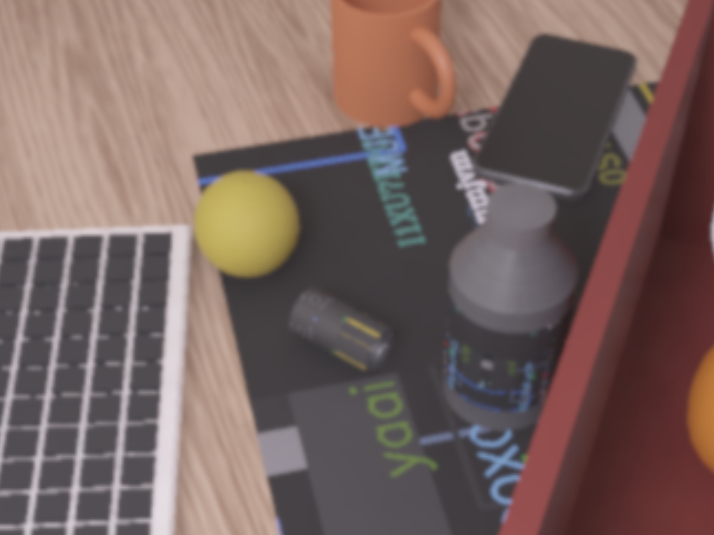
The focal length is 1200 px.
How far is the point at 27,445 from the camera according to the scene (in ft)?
1.876

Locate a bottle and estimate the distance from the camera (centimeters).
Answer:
(507, 310), 53.3 centimeters

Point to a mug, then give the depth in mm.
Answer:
[390, 47], 720 mm

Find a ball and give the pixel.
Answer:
[246, 224]

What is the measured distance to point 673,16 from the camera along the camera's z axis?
2.758 ft

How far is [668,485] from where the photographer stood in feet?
1.851

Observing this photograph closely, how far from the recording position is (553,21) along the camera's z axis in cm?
83.9
